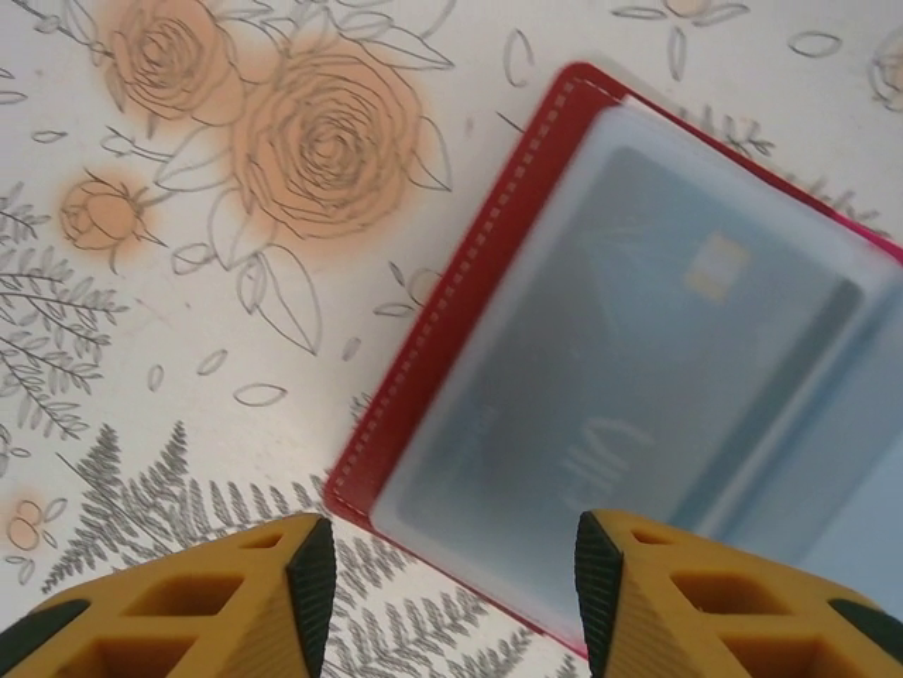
Say whether the arm needs to shift left or right to align with the dark card @ (635, 355). right
For the fingers to point straight at the card holder @ (425, 410), how much horizontal and vertical travel is needed? left by 0.6 cm, then up by 0.6 cm
The flowered cloth @ (171, 325), relative to the gripper: left side or right side? left
